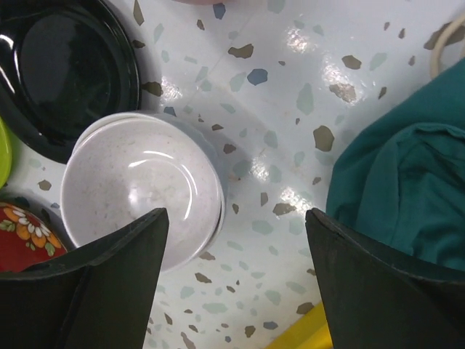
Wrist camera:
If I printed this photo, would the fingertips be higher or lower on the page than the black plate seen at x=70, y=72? The fingertips are lower in the photo.
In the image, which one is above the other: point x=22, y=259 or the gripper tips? The gripper tips appear above point x=22, y=259 in the image.
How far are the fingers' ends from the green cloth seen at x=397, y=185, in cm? I'd put it at 9.3 cm.
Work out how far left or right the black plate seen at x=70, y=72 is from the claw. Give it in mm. 145 mm to the left, roughly.
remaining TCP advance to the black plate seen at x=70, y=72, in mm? About 146 mm, forward only.
